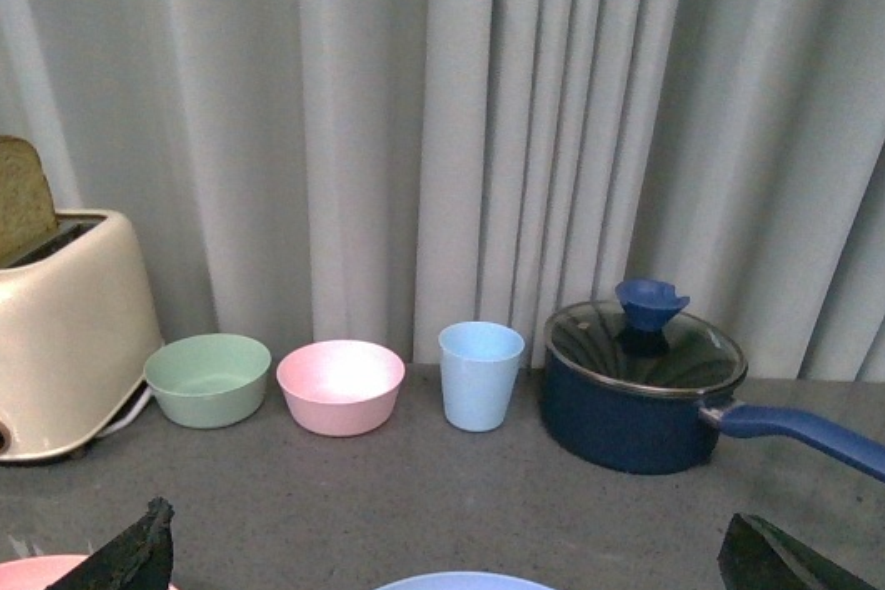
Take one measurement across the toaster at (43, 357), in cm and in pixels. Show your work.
True size ≈ 16.1 cm
Edges: (11, 264), (77, 453)
Size in pixels = sqrt((77 - 11)^2 + (453 - 264)^2) = 200 px
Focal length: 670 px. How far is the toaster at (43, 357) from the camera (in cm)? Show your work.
Depth = focal length * true size / size in pixels = 670 * 16.1 / 200 = 53.9 cm
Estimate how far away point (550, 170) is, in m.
0.614
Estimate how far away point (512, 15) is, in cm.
53.8
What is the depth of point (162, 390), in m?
0.593
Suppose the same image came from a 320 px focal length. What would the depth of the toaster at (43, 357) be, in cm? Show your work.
Depth = focal length * true size / size in pixels = 320 * 16.1 / 200 = 25.8 cm
